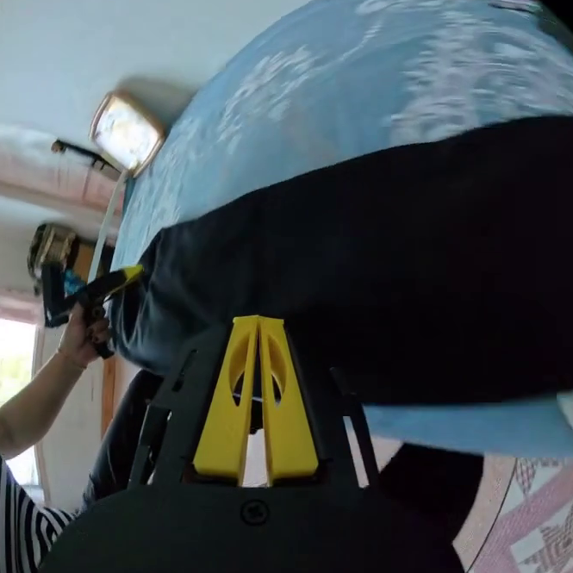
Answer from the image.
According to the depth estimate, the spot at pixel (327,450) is 5.8 cm from the camera.
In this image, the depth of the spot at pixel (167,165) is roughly 71.7 cm.
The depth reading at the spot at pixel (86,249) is 195.0 cm.
